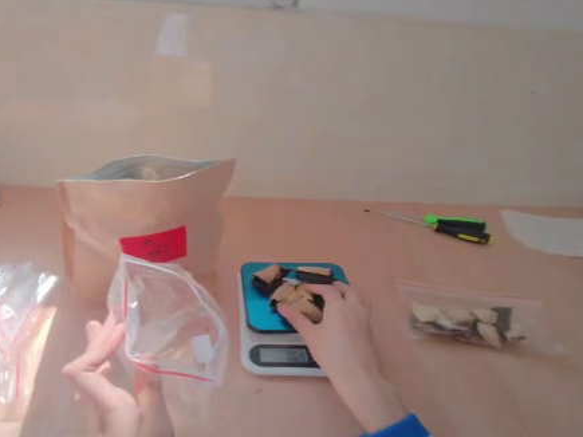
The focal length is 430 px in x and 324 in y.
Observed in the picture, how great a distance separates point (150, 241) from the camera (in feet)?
1.344

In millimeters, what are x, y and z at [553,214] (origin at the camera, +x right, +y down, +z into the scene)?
(449, -13, 819)

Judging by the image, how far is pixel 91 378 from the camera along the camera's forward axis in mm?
248

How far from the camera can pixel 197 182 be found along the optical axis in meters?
0.385

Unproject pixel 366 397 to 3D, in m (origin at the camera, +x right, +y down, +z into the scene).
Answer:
(0.053, 0.177, 0.340)

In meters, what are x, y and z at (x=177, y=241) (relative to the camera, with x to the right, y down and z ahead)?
(-0.120, 0.031, 0.430)

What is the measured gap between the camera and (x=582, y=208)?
821 millimetres

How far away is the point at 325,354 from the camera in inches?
14.74

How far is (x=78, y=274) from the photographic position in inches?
16.89

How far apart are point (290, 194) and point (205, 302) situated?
0.468m

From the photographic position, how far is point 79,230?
38.5 cm

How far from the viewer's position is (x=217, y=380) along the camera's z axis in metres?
0.291

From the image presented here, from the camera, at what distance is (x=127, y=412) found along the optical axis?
0.247 meters

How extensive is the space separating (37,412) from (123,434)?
17.4cm
